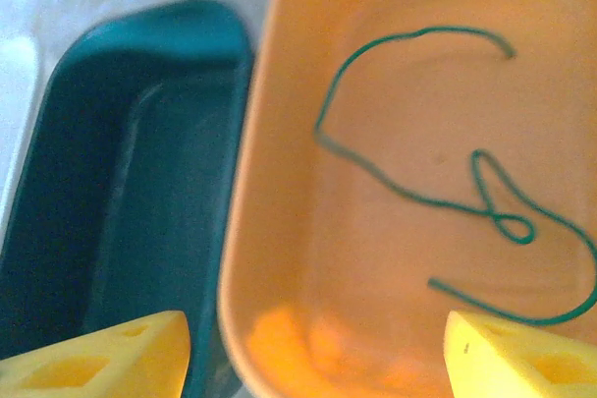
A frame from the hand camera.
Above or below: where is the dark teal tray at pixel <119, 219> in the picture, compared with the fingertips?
above
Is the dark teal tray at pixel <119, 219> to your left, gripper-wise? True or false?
true
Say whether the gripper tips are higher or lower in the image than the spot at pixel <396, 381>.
higher
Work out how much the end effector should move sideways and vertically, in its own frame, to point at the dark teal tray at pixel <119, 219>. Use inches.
left: 5.8 in; down: 3.0 in
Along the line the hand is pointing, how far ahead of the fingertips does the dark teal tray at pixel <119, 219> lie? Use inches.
7.1 in
